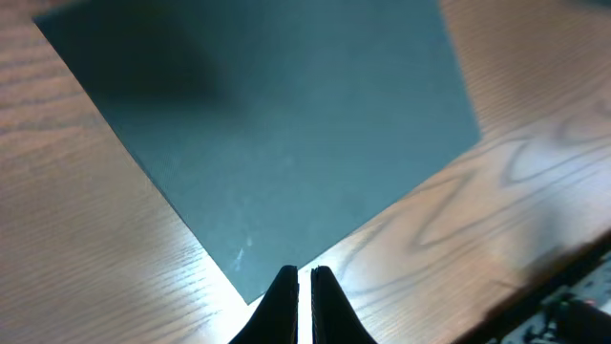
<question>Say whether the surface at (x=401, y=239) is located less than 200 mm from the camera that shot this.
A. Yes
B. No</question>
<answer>B</answer>
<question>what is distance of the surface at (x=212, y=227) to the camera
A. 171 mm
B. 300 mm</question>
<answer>A</answer>
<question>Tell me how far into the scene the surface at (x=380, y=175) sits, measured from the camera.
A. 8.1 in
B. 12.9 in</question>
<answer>A</answer>
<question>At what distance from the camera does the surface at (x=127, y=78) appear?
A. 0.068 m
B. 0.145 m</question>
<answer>B</answer>
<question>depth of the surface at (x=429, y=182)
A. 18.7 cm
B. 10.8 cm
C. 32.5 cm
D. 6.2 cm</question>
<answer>C</answer>
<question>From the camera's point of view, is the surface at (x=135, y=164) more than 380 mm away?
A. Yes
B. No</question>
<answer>B</answer>
